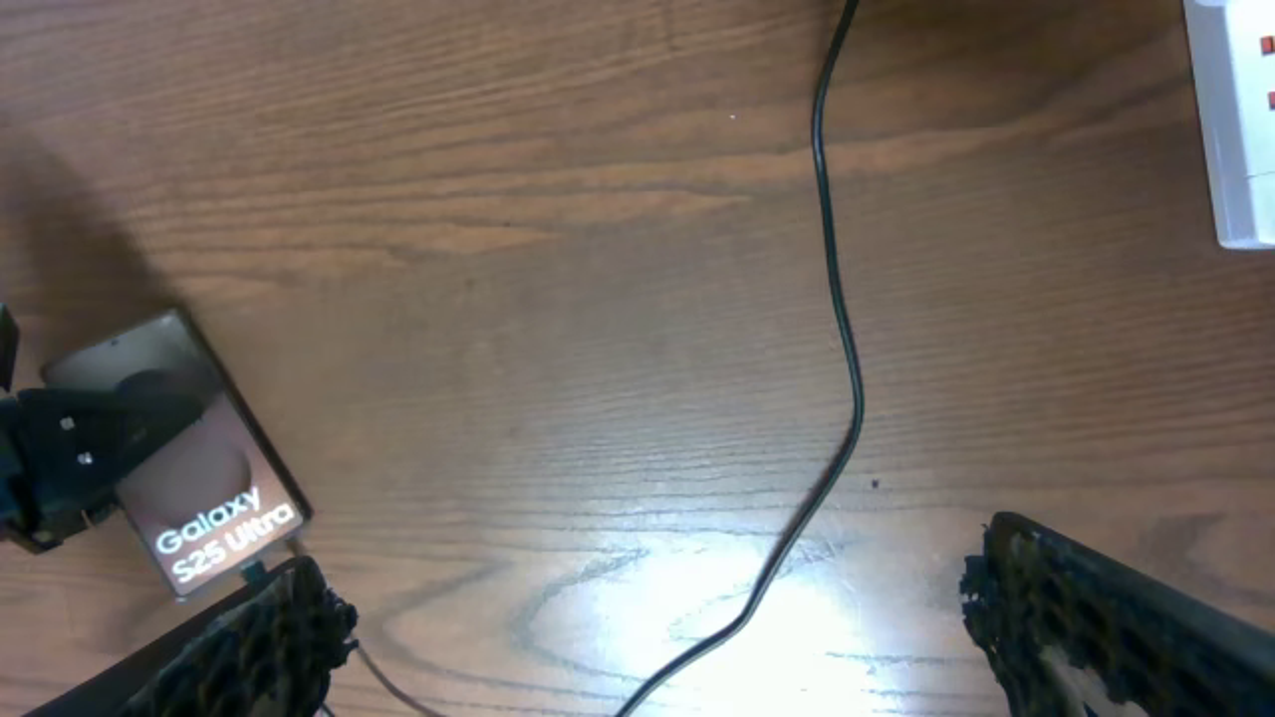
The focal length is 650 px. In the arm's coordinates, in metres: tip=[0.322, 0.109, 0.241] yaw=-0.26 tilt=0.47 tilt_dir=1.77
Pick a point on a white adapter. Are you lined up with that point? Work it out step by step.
White adapter: at (1228, 100)
Where the gripper would land: (738, 417)
Offset right in the picture ~ 0.201 m
Offset up in the picture ~ 0.142 m
Picture right, in the arm's axes = (cos(yaw), sin(yaw)) = (cos(-0.26), sin(-0.26)) = (0.966, -0.257)
Picture up, in the arm's axes = (-sin(yaw), cos(yaw)) = (0.257, 0.966)
Move = offset right * picture right + offset up * picture up = 0.201 * (0.966, -0.257) + 0.142 * (0.257, 0.966) = (0.231, 0.086) m
Goal = tip + move = (0.322, 0.109) + (0.231, 0.086) = (0.553, 0.195) m
Length of the move = sqrt(0.231**2 + 0.086**2) = 0.246 m
Lined up (within 0.02 m)? 0.246 >= 0.02, so no
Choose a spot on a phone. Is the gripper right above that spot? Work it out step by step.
Phone: at (214, 504)
Where the gripper would land: (738, 417)
Offset right in the picture ~ -0.304 m
Offset up in the picture ~ -0.060 m
Picture right, in the arm's axes = (cos(yaw), sin(yaw)) = (cos(-0.26), sin(-0.26)) = (0.966, -0.257)
Picture up, in the arm's axes = (-sin(yaw), cos(yaw)) = (0.257, 0.966)
Move = offset right * picture right + offset up * picture up = -0.304 * (0.966, -0.257) + (-0.060) * (0.257, 0.966) = (-0.309, 0.020) m
Goal = tip + move = (0.322, 0.109) + (-0.309, 0.020) = (0.013, 0.129) m
Length of the move = sqrt((-0.309)**2 + 0.020**2) = 0.310 m
Lined up (within 0.02 m)? 0.310 >= 0.02, so no
